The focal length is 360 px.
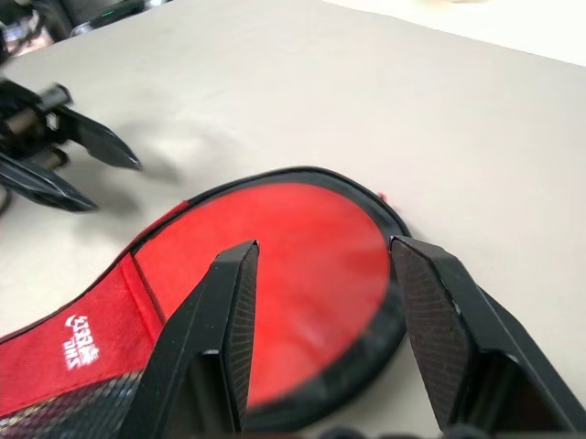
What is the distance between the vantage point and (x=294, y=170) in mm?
267

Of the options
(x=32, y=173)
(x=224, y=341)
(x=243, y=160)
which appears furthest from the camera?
(x=243, y=160)

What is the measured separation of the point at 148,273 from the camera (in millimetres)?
229

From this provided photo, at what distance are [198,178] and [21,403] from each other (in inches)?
7.45

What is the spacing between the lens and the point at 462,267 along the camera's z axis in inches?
2.99

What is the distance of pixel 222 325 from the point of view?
0.07 m

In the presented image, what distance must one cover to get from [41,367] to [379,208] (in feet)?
0.71

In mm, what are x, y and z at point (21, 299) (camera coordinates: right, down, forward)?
(-187, 56, 251)

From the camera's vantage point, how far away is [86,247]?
278 millimetres

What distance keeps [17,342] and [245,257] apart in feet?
0.69

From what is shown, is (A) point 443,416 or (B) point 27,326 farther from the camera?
(B) point 27,326

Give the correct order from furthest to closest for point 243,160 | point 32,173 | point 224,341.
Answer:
1. point 243,160
2. point 32,173
3. point 224,341

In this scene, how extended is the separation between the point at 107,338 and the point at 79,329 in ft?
0.07

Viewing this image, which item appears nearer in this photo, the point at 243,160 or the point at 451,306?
the point at 451,306

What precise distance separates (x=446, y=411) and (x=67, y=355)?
0.691 feet

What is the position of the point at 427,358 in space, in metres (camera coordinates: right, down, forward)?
(0.030, 0.030, 0.078)

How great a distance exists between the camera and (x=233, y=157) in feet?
1.04

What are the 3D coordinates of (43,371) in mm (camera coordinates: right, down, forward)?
(-137, 85, 200)

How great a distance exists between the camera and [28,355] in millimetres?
208

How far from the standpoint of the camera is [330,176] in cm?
25.4

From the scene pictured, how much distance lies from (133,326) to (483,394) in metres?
0.19

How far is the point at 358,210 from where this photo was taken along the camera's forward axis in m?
0.23

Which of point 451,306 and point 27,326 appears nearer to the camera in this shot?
point 451,306
